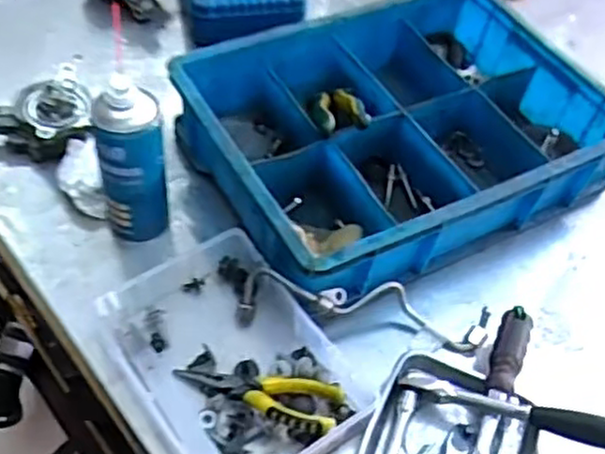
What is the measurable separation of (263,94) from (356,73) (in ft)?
0.36

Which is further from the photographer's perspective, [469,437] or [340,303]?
[340,303]

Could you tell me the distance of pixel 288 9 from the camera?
35.13 inches

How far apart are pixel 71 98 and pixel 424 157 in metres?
0.38

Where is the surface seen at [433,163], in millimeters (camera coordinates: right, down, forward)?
(138, -66, 744)

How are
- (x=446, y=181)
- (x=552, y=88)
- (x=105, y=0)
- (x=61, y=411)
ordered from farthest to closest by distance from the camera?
(x=61, y=411) → (x=105, y=0) → (x=552, y=88) → (x=446, y=181)

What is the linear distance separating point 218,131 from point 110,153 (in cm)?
11.7

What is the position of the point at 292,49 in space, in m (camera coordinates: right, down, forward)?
(-0.012, -0.202, 0.804)

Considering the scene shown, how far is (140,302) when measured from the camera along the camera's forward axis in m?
0.66

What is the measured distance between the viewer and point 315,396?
626 mm

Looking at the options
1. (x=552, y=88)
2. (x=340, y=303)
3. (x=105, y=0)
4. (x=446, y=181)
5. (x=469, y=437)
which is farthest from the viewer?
(x=105, y=0)

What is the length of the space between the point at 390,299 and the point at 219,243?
17.5 centimetres

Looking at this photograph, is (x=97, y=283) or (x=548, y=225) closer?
(x=97, y=283)

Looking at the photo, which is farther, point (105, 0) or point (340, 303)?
point (105, 0)

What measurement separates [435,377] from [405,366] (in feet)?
0.10

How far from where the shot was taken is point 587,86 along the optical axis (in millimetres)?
780

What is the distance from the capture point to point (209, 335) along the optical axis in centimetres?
65.8

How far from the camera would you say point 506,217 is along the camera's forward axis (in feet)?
2.43

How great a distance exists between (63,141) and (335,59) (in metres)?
0.32

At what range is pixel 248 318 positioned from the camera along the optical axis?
663 millimetres

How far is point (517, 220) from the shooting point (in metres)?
0.76

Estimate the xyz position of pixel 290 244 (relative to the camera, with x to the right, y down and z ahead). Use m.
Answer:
(-0.011, 0.015, 0.613)

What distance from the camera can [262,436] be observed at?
597mm
